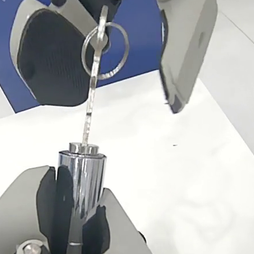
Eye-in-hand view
- Which is further into the scene, the chrome lock cylinder at (83, 178) or the surface at (50, 122)?
- The surface at (50, 122)
- Which is further into the scene, the surface at (50, 108) or the surface at (204, 35)?
- The surface at (50, 108)
- Which is further into the scene, the surface at (77, 204) or the surface at (151, 84)?
- The surface at (151, 84)
- Next, the distance between the surface at (153, 138) and the surface at (204, 35).
- 0.409 m
